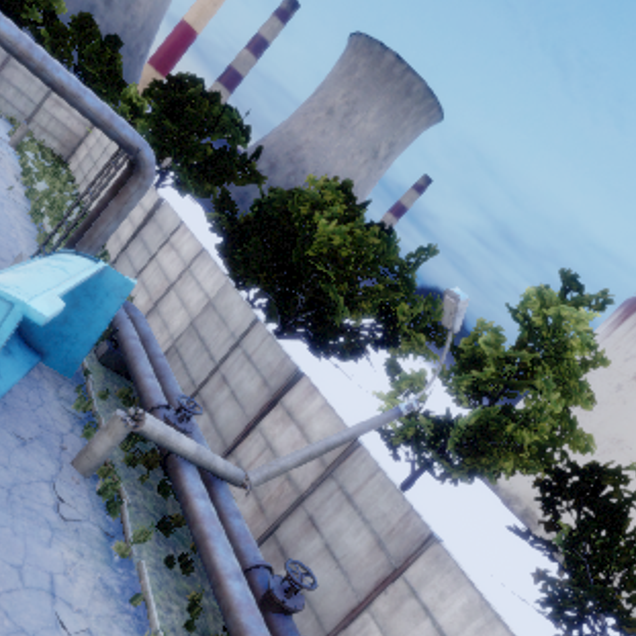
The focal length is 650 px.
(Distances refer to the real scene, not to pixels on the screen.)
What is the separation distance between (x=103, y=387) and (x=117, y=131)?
6542mm

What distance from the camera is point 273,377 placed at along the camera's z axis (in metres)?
17.0

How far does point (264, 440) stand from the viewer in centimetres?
1614

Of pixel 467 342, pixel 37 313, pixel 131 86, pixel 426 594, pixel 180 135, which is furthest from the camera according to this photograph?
pixel 131 86

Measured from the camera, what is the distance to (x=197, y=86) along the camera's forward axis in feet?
114

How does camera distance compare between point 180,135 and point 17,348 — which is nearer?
point 17,348

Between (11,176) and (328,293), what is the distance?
50.4 ft

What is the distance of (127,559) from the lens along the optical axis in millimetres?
10833

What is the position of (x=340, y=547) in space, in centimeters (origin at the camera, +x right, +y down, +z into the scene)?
(38, 464, 1316)

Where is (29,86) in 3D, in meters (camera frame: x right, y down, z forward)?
(-17.83, -14.16, 38.86)

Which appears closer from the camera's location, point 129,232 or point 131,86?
point 129,232

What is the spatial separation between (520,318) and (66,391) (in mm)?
13840

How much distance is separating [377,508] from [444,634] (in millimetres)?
2773

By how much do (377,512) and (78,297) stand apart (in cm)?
800

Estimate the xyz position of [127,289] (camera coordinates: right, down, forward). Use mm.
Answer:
(-4424, -654, 14602)

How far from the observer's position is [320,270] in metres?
22.7

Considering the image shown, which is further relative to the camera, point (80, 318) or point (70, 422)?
point (80, 318)

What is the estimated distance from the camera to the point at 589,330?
67.8ft

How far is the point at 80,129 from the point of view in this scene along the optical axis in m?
41.3

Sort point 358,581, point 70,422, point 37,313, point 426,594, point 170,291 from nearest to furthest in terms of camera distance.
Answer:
point 37,313, point 426,594, point 358,581, point 70,422, point 170,291

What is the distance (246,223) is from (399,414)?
15226 millimetres

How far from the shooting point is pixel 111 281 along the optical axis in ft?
47.4

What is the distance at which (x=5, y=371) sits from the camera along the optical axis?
12.5m
